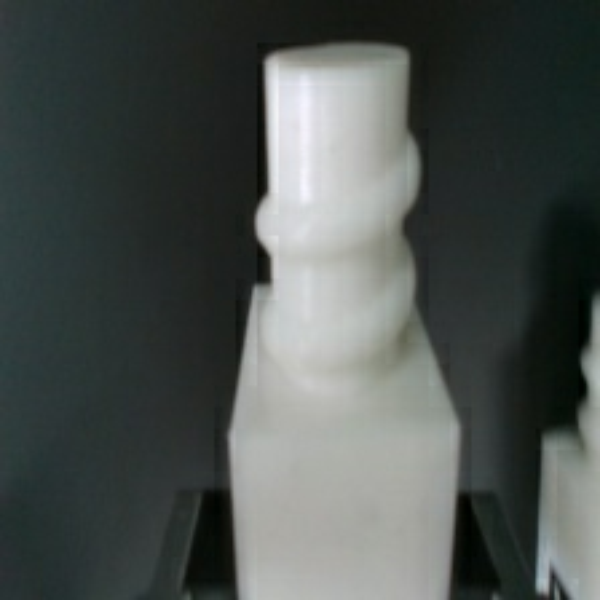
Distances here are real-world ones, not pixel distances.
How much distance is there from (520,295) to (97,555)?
0.174 m

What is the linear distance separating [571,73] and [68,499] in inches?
8.14

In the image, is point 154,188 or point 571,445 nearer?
point 154,188

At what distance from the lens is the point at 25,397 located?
152mm

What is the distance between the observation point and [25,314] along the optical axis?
0.148 metres

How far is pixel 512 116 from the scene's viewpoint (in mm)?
155

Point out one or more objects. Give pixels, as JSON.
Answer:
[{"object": "leg", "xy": [338, 403]}]

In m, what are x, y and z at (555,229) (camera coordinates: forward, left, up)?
(0.163, -0.097, 0.014)

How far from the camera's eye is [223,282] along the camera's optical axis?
0.503 feet

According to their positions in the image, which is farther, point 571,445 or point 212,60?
point 571,445

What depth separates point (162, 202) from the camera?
14.7 centimetres

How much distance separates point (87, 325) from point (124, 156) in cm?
3.7

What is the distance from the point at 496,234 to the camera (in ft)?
0.528

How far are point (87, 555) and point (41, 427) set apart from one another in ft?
0.109

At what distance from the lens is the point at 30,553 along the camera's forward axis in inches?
6.34

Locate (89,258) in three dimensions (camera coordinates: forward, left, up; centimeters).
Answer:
(14.7, 7.4, 0.7)

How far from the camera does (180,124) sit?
0.472 feet
